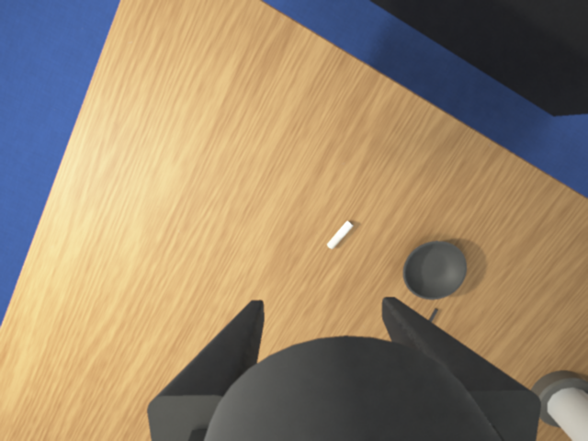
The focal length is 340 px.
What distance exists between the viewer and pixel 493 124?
109.6 cm

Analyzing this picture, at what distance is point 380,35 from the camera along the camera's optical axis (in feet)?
3.412

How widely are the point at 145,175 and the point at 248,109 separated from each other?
16.6cm

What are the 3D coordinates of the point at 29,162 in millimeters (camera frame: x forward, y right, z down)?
(1166, -917, -202)

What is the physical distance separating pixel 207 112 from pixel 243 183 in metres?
0.101

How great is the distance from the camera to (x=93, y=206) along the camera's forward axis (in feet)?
1.535

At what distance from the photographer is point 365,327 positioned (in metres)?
0.504

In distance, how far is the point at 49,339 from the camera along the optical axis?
0.523 metres

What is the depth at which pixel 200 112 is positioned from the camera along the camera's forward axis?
433 mm

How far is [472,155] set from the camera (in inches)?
17.24

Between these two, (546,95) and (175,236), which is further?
(546,95)

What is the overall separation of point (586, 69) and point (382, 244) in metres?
0.729

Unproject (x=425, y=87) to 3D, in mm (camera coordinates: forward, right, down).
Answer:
(1074, 421, -424)

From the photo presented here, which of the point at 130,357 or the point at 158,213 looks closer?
the point at 158,213

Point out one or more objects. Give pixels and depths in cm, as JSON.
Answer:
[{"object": "bowl", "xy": [435, 270], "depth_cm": 47.4}, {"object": "battery", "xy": [340, 234], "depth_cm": 45.8}]

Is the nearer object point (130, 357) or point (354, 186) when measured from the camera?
point (354, 186)

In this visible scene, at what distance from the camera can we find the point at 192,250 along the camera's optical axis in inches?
18.91

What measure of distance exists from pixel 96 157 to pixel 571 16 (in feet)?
2.874
